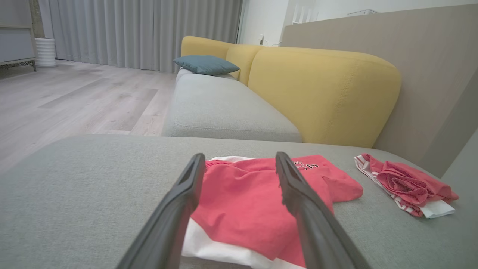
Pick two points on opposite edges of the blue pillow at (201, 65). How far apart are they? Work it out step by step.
True size ≈ 53.5 cm
Opposite edges: (179, 65), (235, 65)
Apparent size = 235 - 179 = 56 px
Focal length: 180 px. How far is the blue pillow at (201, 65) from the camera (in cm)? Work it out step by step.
Distance = focal length × true size / apparent size = 180 × 53.5 / 56 = 172.0 cm
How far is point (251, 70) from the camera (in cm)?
158.7
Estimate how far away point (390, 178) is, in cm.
37.4
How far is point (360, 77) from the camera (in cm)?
63.9
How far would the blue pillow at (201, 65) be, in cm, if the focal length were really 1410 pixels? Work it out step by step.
Distance = focal length × true size / apparent size = 1410 × 53.5 / 56 = 1347.1 cm
